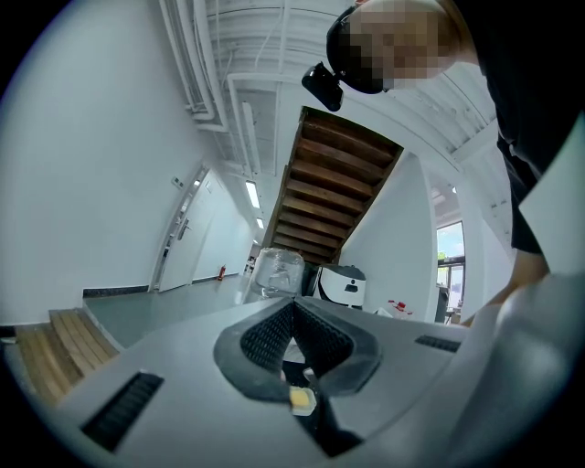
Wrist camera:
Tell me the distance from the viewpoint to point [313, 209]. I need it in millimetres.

1986 mm

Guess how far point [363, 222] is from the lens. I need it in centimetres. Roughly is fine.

199 cm

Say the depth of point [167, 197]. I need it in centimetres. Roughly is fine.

133 cm

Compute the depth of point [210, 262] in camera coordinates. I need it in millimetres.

2889 mm

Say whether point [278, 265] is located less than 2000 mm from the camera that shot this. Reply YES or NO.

YES

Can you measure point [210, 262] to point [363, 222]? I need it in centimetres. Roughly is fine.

324 cm

